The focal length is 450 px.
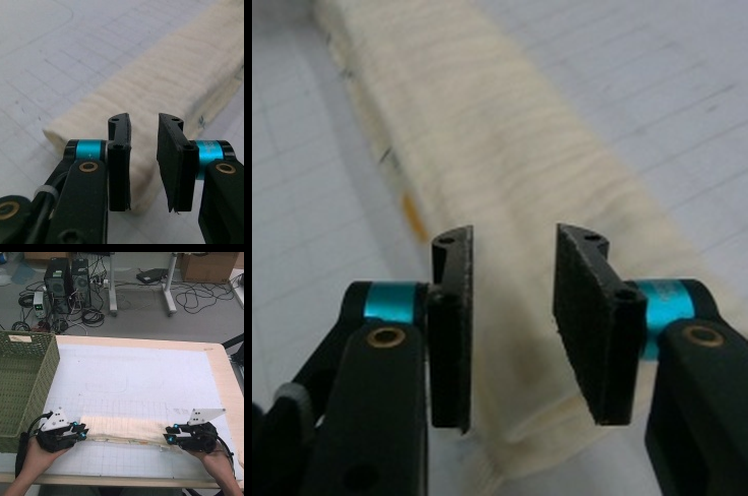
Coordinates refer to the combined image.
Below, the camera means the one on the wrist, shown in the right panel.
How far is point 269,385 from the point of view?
0.142 meters

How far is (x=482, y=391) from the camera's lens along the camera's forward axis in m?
0.117

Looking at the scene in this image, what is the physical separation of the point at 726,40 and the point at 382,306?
219 millimetres

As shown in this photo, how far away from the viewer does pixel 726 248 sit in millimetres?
156

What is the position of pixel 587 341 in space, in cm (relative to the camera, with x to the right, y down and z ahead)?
(1.6, 1.8, 8.5)

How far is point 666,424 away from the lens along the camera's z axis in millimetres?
69

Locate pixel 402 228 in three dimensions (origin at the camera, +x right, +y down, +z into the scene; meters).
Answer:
(-0.039, -0.008, 0.174)

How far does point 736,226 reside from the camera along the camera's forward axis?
0.161 meters

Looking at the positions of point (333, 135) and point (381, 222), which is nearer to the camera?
point (381, 222)

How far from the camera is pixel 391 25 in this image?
226 mm

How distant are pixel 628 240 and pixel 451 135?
0.085 meters

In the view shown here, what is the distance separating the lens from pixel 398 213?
0.178 meters

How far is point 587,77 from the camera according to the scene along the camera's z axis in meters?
0.214

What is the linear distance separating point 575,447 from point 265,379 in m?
0.100

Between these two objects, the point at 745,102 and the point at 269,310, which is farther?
the point at 745,102

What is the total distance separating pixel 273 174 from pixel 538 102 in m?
0.123

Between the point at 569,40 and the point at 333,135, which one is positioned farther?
the point at 569,40
